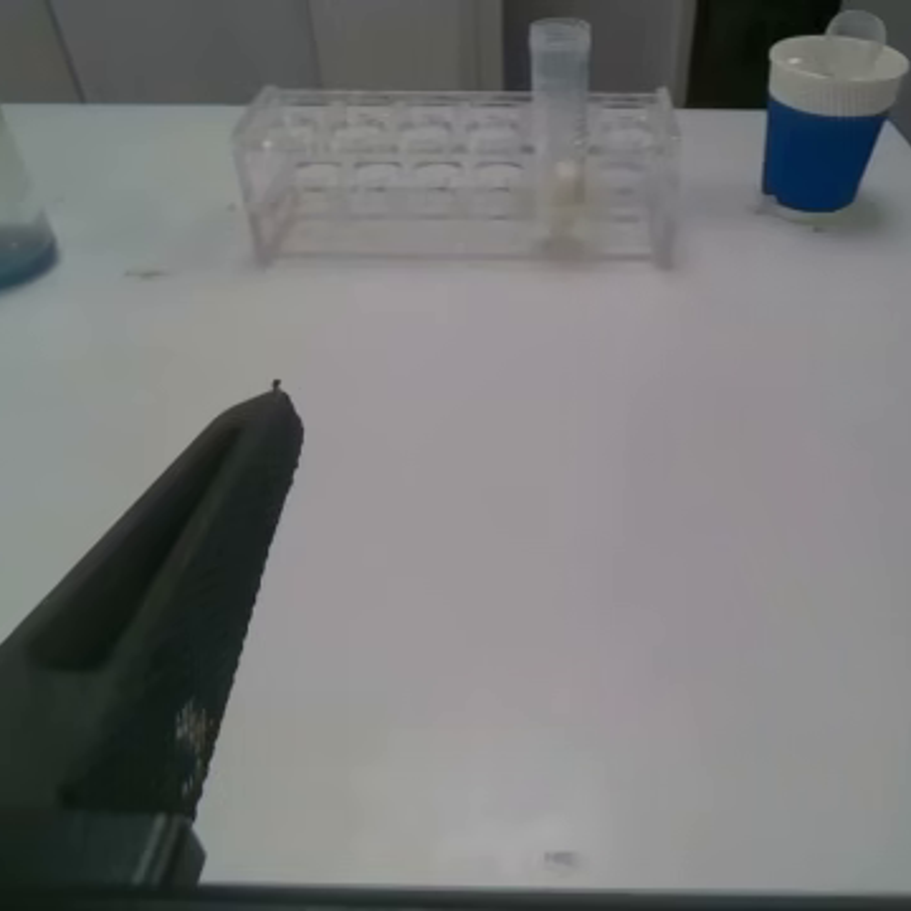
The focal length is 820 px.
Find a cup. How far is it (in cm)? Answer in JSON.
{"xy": [833, 99], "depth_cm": 45.6}
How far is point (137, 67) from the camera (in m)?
1.307
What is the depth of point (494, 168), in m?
0.452
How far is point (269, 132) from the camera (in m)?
0.454
